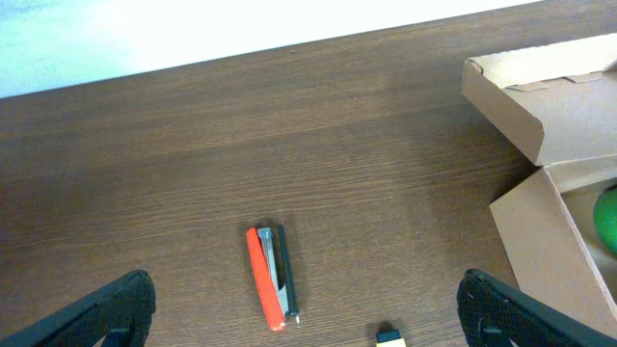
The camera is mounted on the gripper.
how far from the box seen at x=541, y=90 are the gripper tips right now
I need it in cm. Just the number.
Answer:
37.5
